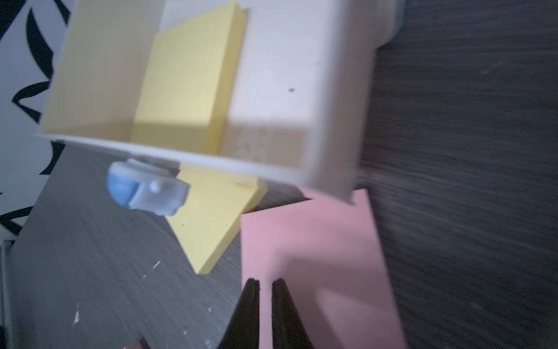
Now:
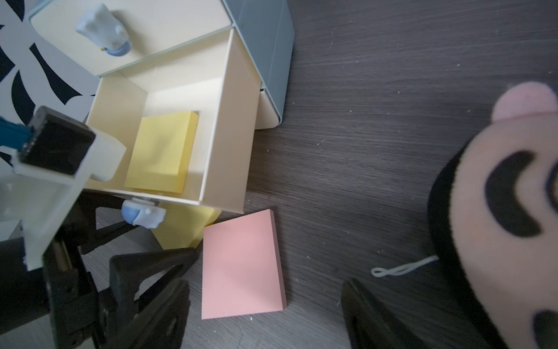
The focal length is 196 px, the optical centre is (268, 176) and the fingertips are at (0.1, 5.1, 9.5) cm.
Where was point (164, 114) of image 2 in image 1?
[188, 19]
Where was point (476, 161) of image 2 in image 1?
out of view
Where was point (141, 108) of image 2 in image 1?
[156, 27]
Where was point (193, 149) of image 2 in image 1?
[238, 80]
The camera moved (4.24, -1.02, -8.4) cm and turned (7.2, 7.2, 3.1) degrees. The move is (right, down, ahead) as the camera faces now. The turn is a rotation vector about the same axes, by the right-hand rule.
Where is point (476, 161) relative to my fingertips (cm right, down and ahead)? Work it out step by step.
Match in image 1: out of view, so can't triangulate
Depth ≈ 9.0 cm
Right of the camera = (x − centre x) × depth / focal length = (476 − 268) × 9.0 / 196 = 9.6 cm
Down from the camera = (y − centre y) × depth / focal length = (161 − 176) × 9.0 / 196 = -0.7 cm
Offset = (right, down, depth) − fingertips = (9.6, -0.7, 9.0) − (0.1, 5.1, 9.5) = (9.5, -5.8, -0.5) cm
Would the fingertips close on that exact spot? no
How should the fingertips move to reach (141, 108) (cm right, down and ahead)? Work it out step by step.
Match in image 1: (156, 27)
Lens distortion: small
With the camera's turn undone = (156, 27) rotated by (-7.2, -7.2, -3.1) degrees = (125, 59)
Parallax in y = 59 − 108 = -49 px
Pixels from centre = 59 − 176 = -117 px
Depth = (focal length × move down − pixels from centre × move ahead) / parallax = (196 × (-1.02) − (-117) × (-8.4)) / (-49) = (-199.92 − 982.8) / (-49) = -1182.72 / (-49) = 24.1 cm
Right of the camera ≈ -15.7 cm
Down from the camera ≈ -7.7 cm
Offset = (right, down, depth) − fingertips = (-15.7, -7.7, 24.1) − (0.1, 5.1, 9.5) = (-15.8, -12.8, 14.6) cm
Would the fingertips close on that exact spot? no
